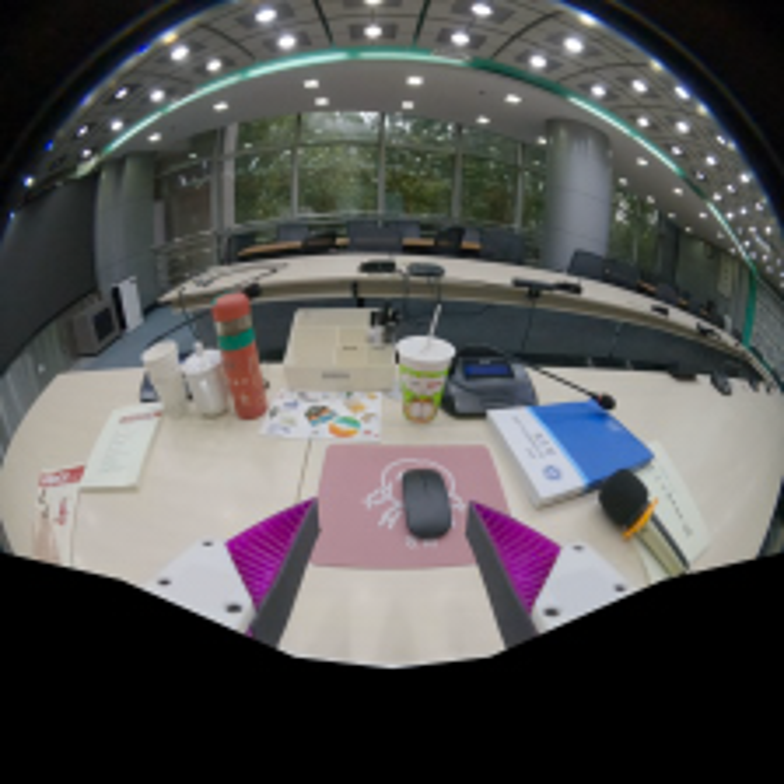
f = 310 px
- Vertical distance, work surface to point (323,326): 4 inches
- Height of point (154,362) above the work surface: 5 inches
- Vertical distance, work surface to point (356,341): 3 inches
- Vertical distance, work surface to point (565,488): 1 inch
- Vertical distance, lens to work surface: 13 inches
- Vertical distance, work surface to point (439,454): 0 inches
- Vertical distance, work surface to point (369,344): 3 inches
